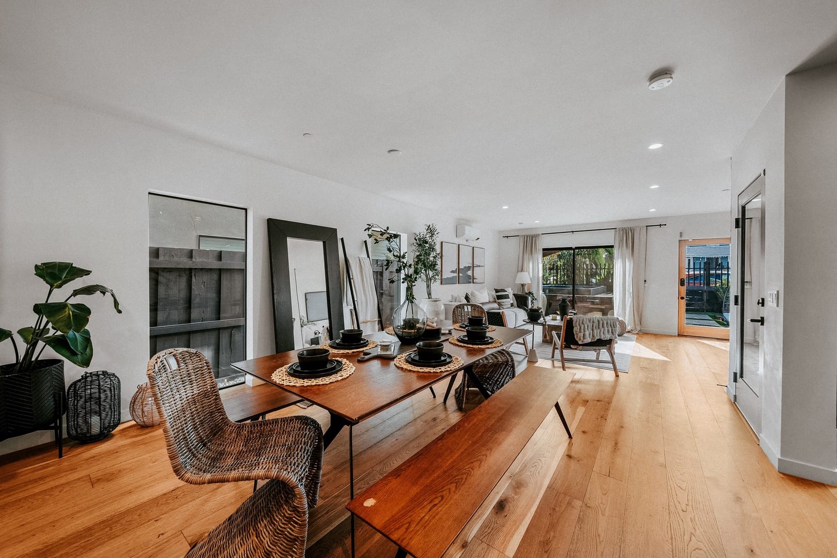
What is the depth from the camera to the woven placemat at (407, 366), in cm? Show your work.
Opposite edges: (393, 362), (462, 365)
Real span across the view: about 33.9 cm
Span in the image = sqrt((462 - 393)^2 + (365 - 362)^2) = 69 px
Focal length: about 330 px
Depth = focal length * real span / span in the image = 330 * 33.9 / 69 = 162.1 cm
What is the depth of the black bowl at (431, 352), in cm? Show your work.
Opposite edges: (416, 351), (443, 351)
Real span across the view: about 13.4 cm
Span in the image = 443 - 416 = 27 px
Depth = focal length * real span / span in the image = 330 * 13.4 / 27 = 163.8 cm
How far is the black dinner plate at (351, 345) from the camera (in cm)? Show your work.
Opposite edges: (328, 344), (369, 343)
Real span across the view: about 25.0 cm
Span in the image = sqrt((369 - 328)^2 + (344 - 343)^2) = 41 px
Depth = focal length * real span / span in the image = 330 * 25.0 / 41 = 201.2 cm
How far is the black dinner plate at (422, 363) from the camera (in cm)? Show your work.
Opposite edges: (405, 358), (452, 360)
Real span across the view: about 23.9 cm
Span in the image = sqrt((452 - 405)^2 + (360 - 358)^2) = 47 px
Depth = focal length * real span / span in the image = 330 * 23.9 / 47 = 167.8 cm
